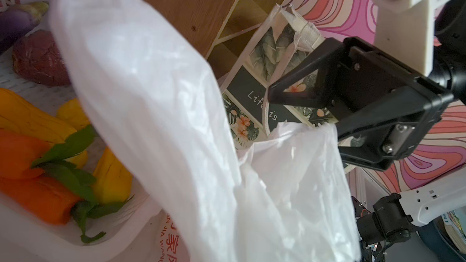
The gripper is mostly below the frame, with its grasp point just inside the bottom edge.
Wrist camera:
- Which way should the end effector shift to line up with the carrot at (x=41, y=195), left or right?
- left
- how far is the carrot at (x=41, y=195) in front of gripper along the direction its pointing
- 0.105 m
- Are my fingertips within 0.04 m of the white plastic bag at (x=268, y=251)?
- yep
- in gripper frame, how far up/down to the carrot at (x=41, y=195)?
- down: 0.068 m
